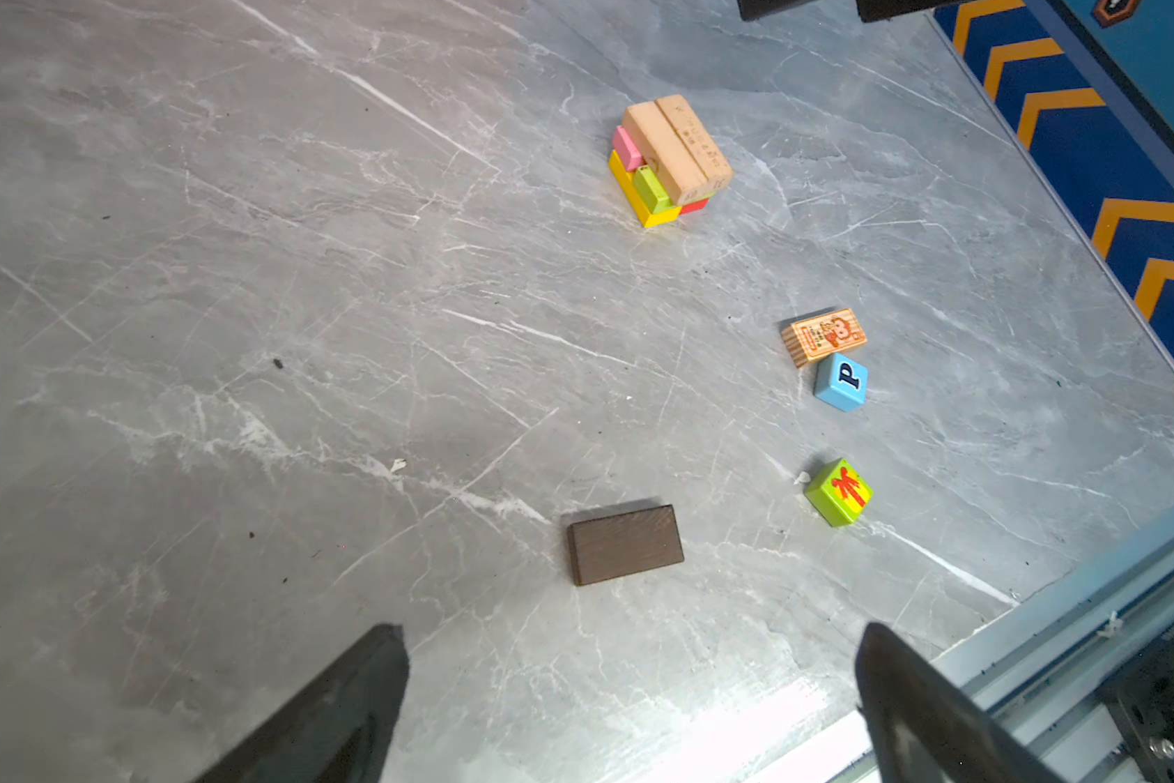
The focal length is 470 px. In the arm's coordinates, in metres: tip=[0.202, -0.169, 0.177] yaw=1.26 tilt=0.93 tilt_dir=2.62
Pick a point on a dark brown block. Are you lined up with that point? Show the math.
Dark brown block: pixel (627, 543)
Going straight down, the gripper lands at: (537, 632)
Error right in the picture ≈ 0.043 m
Error up in the picture ≈ 0.040 m
Picture right, in the arm's axes = (cos(yaw), sin(yaw)) = (cos(1.26), sin(1.26)) = (0.306, 0.952)
Picture up, in the arm's axes = (-sin(yaw), cos(yaw)) = (-0.952, 0.306)
Move = error right × picture right + error up × picture up = 0.043 × (0.306, 0.952) + 0.040 × (-0.952, 0.306) = (-0.025, 0.053) m
Goal = tip + move = (0.202, -0.169) + (-0.025, 0.053) = (0.177, -0.116) m
Distance to move = √((-0.025)² + 0.053²) = 0.059 m
Lined up (within 0.02 m)? 0.059 ≥ 0.02, so no
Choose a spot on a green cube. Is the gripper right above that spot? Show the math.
Green cube: pixel (840, 493)
Going straight down, the gripper lands at: (537, 632)
Error right in the picture ≈ 0.180 m
Error up in the picture ≈ 0.071 m
Picture right, in the arm's axes = (cos(yaw), sin(yaw)) = (cos(1.26), sin(1.26)) = (0.306, 0.952)
Picture up, in the arm's axes = (-sin(yaw), cos(yaw)) = (-0.952, 0.306)
Move = error right × picture right + error up × picture up = 0.180 × (0.306, 0.952) + 0.071 × (-0.952, 0.306) = (-0.013, 0.193) m
Goal = tip + move = (0.202, -0.169) + (-0.013, 0.193) = (0.189, 0.024) m
Distance to move = √((-0.013)² + 0.193²) = 0.193 m
Lined up (within 0.02 m)? 0.193 ≥ 0.02, so no
